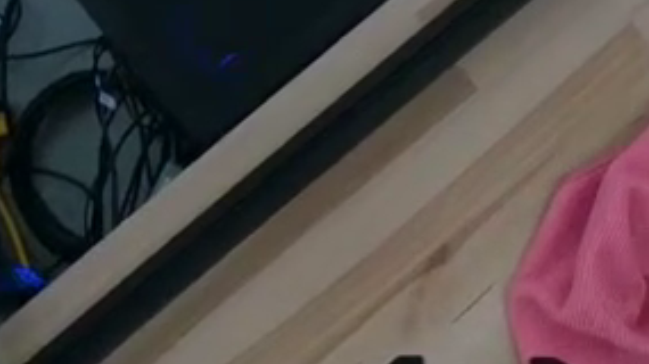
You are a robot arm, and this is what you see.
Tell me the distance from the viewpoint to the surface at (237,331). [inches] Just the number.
13.7
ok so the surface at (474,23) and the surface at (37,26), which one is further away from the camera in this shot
surface at (37,26)
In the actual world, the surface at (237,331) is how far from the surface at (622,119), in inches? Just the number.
8.2
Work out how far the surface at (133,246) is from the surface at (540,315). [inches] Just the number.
7.3
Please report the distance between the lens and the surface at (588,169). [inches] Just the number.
13.3
